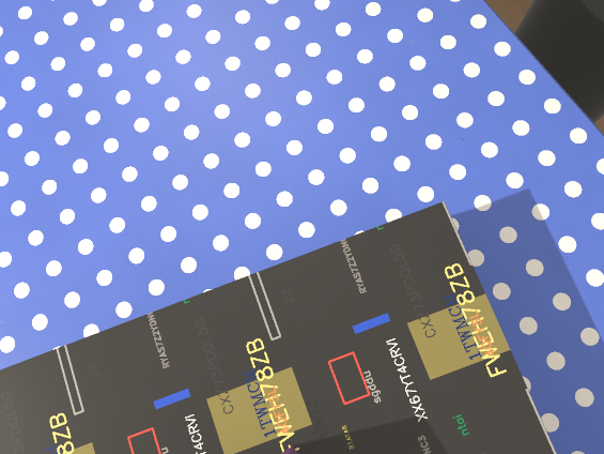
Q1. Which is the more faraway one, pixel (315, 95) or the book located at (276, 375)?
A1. pixel (315, 95)

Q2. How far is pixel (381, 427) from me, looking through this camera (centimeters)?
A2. about 19.3 cm

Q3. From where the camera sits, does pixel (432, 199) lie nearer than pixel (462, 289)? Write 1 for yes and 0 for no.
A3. 0

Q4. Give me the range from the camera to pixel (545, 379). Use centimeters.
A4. about 21.8 cm

